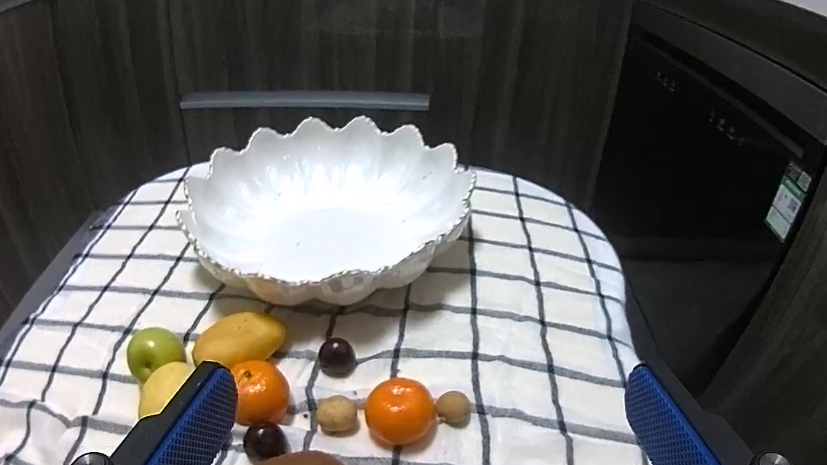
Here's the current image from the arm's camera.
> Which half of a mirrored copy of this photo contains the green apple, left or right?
Right
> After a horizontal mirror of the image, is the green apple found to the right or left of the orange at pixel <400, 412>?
Right
